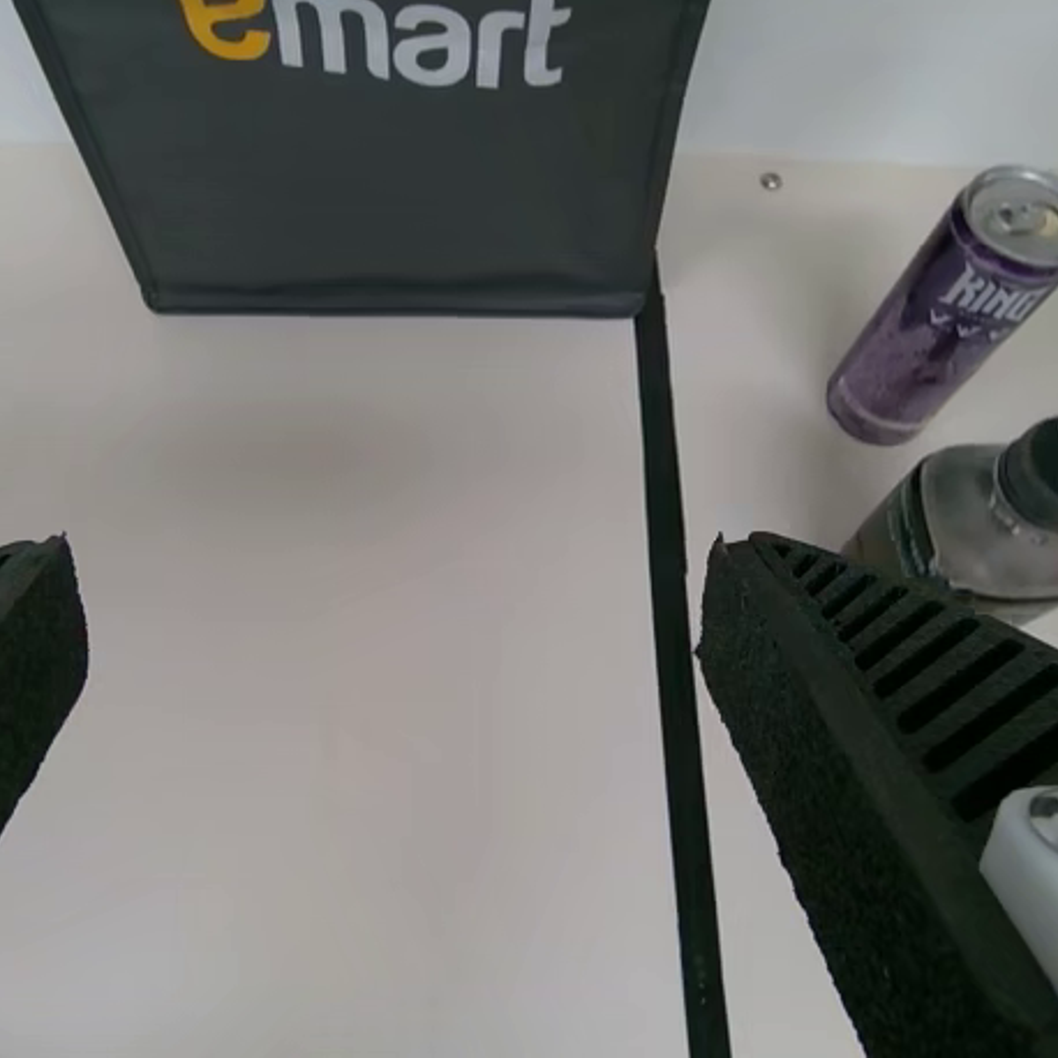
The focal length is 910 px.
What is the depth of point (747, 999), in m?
0.385
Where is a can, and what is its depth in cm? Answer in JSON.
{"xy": [955, 308], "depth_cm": 40.0}
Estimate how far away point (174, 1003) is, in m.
0.380
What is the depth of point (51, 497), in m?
0.481
